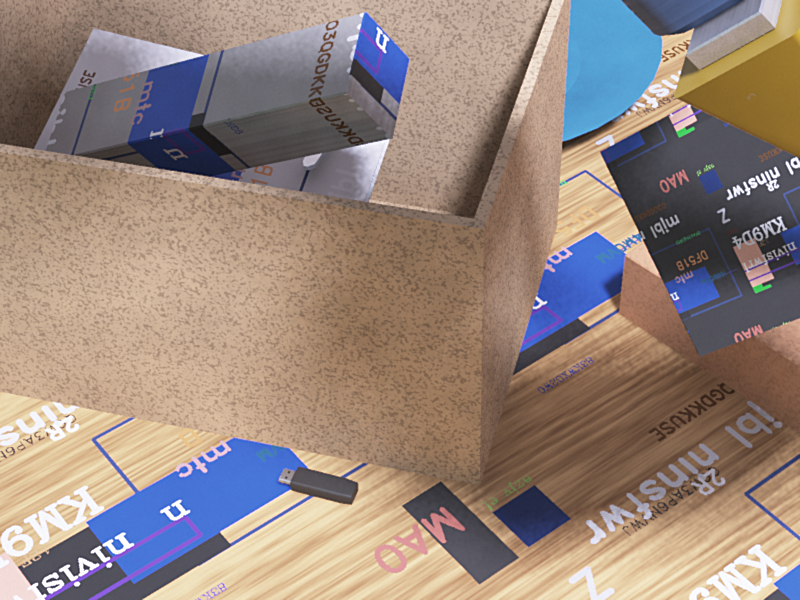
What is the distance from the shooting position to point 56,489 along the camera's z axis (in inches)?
30.28

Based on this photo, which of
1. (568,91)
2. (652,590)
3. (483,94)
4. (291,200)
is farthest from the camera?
(568,91)

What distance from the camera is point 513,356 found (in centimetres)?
80.8

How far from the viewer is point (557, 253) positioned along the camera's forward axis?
2.903ft

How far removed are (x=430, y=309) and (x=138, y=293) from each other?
146mm

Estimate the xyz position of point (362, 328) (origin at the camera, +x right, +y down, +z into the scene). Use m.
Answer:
(-0.017, 0.013, 0.708)

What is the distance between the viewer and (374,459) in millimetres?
772

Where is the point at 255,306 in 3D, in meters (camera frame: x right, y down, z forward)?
(-0.067, 0.003, 0.717)

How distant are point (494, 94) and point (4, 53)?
266mm

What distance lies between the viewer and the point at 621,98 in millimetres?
959

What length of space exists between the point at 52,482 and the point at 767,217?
449mm

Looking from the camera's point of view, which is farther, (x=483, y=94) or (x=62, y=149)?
(x=483, y=94)

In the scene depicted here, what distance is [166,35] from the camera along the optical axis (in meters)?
0.87

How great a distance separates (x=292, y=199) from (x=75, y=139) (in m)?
0.14

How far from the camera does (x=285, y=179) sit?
31.43 inches

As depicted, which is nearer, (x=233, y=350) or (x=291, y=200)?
(x=291, y=200)

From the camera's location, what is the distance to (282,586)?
2.373 feet

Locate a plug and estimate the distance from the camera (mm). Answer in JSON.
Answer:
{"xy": [320, 485], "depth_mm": 757}
